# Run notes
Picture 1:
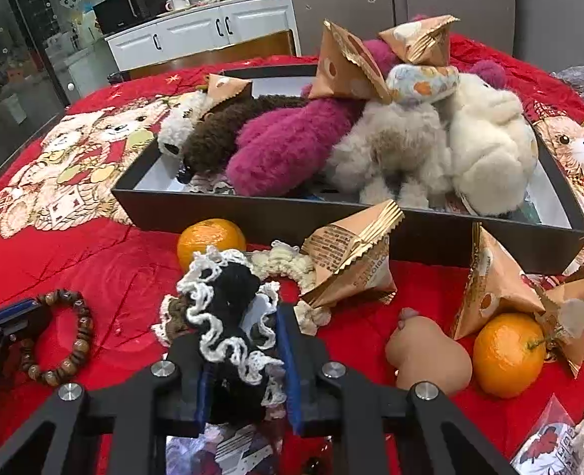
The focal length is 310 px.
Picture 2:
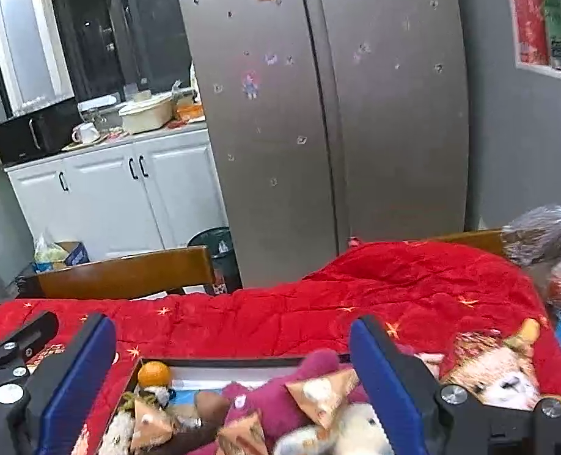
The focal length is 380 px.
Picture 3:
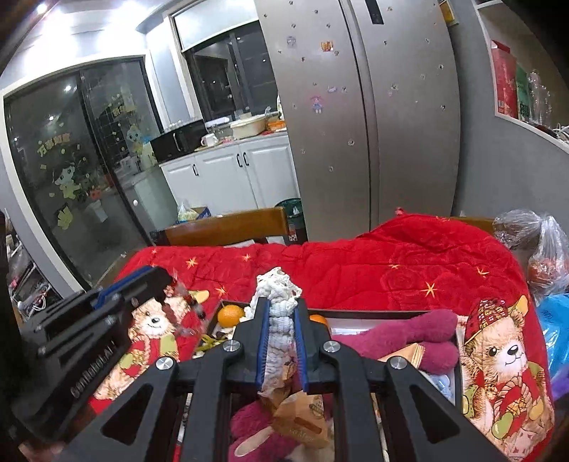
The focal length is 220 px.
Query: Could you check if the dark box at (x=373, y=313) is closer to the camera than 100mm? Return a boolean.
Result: false
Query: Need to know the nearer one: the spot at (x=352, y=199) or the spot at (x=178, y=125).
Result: the spot at (x=352, y=199)
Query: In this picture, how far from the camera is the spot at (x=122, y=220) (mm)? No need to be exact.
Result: 1572mm
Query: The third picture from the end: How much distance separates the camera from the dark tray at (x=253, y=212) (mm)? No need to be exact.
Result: 167mm
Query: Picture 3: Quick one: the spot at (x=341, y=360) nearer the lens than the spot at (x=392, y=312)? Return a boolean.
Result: true
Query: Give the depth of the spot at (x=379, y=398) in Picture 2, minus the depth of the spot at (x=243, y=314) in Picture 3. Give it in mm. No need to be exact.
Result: -185mm
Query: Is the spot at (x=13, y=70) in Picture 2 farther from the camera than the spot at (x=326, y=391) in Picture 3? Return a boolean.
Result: true
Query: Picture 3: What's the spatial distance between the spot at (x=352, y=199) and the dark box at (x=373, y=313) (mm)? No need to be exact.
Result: 979mm
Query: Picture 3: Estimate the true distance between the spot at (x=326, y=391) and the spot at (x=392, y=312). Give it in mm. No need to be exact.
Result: 197mm
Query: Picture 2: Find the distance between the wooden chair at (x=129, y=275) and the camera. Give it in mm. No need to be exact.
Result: 692mm
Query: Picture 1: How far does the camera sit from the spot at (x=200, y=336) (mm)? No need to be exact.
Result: 91mm
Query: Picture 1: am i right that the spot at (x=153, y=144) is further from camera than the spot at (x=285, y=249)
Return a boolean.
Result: true
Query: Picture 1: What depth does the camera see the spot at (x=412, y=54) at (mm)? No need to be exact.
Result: 153mm
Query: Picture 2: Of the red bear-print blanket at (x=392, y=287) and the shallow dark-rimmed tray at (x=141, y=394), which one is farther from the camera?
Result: the red bear-print blanket
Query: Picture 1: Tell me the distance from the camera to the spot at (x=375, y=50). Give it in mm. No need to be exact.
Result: 175mm
